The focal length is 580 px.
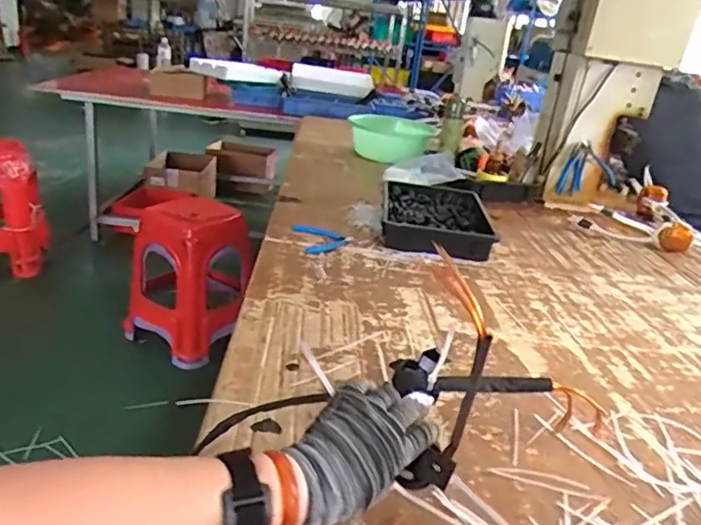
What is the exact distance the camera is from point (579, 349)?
90.6 centimetres

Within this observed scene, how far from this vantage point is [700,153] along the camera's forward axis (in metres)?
1.958

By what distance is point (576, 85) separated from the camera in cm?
159.7

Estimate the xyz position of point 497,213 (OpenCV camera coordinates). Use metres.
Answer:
(0.388, -0.131, 1.534)

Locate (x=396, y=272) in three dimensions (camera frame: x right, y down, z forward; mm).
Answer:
(88, 19, 1104)

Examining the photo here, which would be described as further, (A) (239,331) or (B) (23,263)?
(B) (23,263)

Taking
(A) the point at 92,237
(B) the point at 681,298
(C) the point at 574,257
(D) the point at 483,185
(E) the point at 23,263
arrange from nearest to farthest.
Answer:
(B) the point at 681,298 < (C) the point at 574,257 < (D) the point at 483,185 < (E) the point at 23,263 < (A) the point at 92,237

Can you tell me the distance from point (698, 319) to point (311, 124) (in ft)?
5.657

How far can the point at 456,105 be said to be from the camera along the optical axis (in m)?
1.822

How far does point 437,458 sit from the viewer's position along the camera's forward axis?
505mm

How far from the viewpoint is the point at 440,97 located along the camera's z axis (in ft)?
9.102

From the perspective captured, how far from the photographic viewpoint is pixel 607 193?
5.601 ft

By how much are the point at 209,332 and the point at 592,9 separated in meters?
1.448

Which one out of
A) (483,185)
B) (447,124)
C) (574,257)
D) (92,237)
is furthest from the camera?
(92,237)

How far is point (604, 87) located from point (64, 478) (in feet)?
5.381

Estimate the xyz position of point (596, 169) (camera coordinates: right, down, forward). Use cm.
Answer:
(71.5, -26.9, 168.1)

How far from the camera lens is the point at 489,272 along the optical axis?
1151 mm

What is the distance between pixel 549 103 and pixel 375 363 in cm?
122.1

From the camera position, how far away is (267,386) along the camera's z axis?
0.718 meters

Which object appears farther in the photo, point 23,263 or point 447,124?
point 23,263

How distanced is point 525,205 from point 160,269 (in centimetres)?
132.8

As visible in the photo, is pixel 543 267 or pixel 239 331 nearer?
pixel 239 331

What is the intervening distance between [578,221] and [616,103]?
37.4 cm
